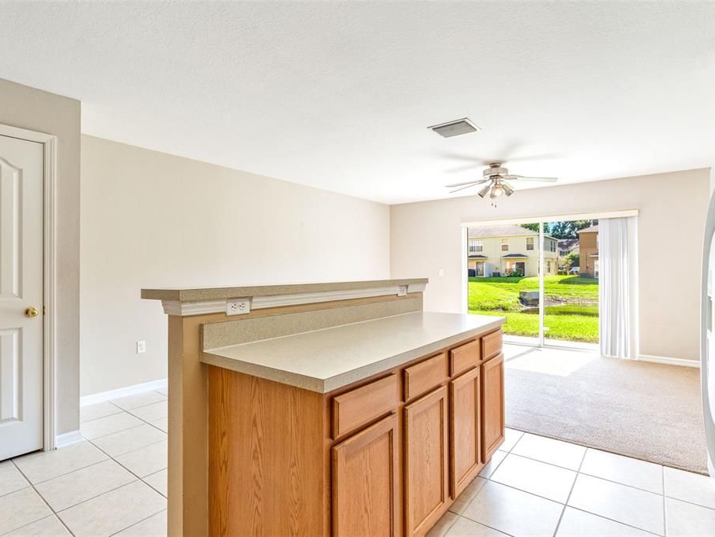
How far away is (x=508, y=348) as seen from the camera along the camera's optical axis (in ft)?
19.3

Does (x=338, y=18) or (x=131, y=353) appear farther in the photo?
(x=131, y=353)

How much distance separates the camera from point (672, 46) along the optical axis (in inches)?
82.0

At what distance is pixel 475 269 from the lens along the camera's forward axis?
663 cm

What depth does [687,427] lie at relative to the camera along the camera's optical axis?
2931 millimetres

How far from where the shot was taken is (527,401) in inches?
139

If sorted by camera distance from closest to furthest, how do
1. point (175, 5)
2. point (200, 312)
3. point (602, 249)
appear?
1. point (200, 312)
2. point (175, 5)
3. point (602, 249)

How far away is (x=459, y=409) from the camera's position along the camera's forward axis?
1.91 m

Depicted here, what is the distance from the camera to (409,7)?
5.91 ft

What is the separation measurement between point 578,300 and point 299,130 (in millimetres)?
4717

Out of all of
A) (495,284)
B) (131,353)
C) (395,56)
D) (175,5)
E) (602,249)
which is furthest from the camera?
(495,284)

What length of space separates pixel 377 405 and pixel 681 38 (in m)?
2.40

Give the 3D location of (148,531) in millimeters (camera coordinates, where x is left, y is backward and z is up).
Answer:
(968, -1817, -1218)

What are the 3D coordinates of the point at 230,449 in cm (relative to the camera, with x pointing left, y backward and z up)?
(48, -147, -68)

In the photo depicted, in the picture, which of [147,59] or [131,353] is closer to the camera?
[147,59]

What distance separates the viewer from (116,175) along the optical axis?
365 centimetres

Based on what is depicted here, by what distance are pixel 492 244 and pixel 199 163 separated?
4.56m

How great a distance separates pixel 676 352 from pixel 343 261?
4.62 meters

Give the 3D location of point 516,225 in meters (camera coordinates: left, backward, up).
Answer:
(-2.49, -6.10, 0.67)

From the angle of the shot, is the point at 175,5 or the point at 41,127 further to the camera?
the point at 41,127

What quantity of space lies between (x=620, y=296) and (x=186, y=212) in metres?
5.55

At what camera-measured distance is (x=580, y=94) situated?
2647mm

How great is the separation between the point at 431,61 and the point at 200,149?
2591mm
